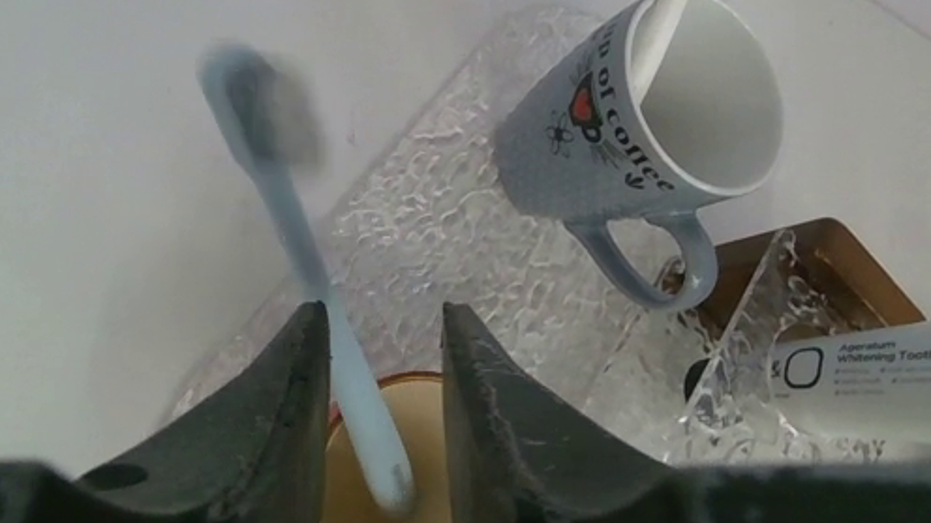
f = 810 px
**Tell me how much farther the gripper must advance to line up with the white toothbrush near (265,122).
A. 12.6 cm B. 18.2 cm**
A.

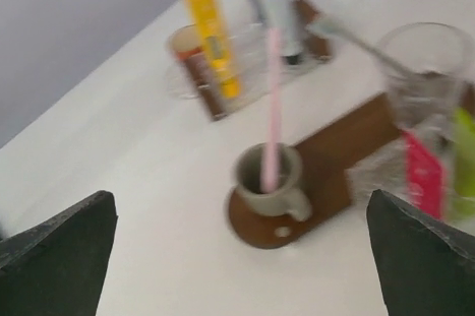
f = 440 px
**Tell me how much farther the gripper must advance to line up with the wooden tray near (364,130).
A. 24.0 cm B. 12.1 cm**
A.

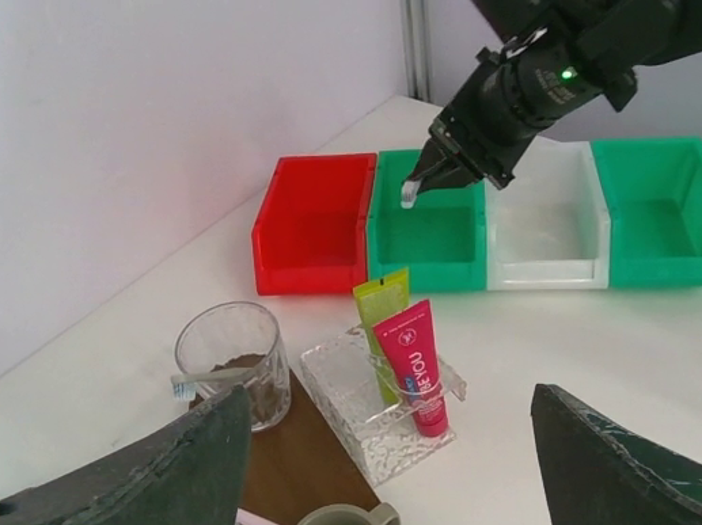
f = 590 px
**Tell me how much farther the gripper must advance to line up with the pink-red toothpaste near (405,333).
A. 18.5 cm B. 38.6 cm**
A.

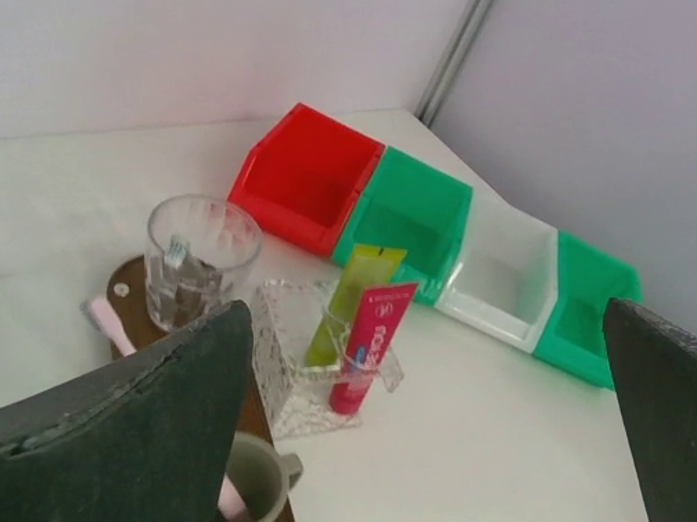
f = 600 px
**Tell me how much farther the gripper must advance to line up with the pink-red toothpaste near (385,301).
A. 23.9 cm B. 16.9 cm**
B.

